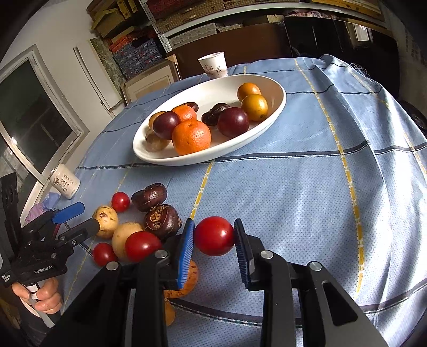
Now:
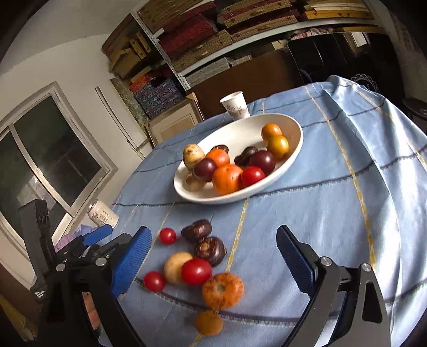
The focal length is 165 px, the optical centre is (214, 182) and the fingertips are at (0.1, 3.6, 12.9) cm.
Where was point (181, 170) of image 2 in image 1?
[144, 128]
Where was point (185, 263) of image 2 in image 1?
[130, 236]
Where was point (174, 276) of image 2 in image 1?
[121, 251]
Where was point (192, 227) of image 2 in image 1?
[143, 193]
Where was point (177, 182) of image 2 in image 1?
[136, 140]
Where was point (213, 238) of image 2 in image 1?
[165, 206]
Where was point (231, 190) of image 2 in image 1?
[192, 150]
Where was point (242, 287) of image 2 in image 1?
[195, 273]
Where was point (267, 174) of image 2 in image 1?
[237, 134]
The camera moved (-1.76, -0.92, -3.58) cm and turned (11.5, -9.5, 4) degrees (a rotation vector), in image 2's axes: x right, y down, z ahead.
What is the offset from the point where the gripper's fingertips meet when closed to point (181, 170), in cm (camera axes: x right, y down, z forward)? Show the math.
In image 1: (144, 128)
Lens distortion: too large to triangulate
Depth ≈ 34.8 cm
Right of the camera = (x − centre x) × depth / focal length = (181 − 214) × 34.8 / 165 = -7.0 cm
Down from the camera = (y − centre y) × depth / focal length = (170 − 182) × 34.8 / 165 = -2.5 cm
Offset = (right, down, depth) − fingertips = (-7.0, -2.5, 34.8) − (0.1, 3.6, 12.9) = (-7.1, -6.1, 21.9) cm
Between the fingers? no
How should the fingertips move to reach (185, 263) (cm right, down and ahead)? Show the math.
In image 1: (130, 236)
Lens distortion: too large to triangulate
Depth ≈ 15.4 cm
Right of the camera ≈ -3.0 cm
Down from the camera ≈ 8.4 cm
Offset = (right, down, depth) − fingertips = (-3.0, 8.4, 15.4) − (0.1, 3.6, 12.9) = (-3.1, 4.8, 2.5) cm
Between the fingers? no
